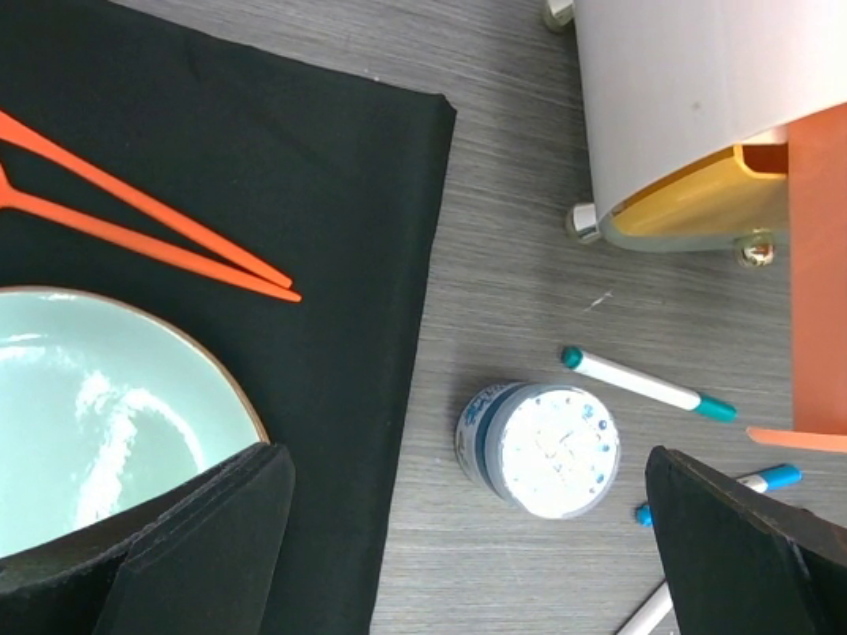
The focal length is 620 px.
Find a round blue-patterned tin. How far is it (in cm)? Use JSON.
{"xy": [538, 443], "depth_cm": 28.6}
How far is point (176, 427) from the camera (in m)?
0.29
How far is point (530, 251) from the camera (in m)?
0.36
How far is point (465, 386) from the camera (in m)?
0.35
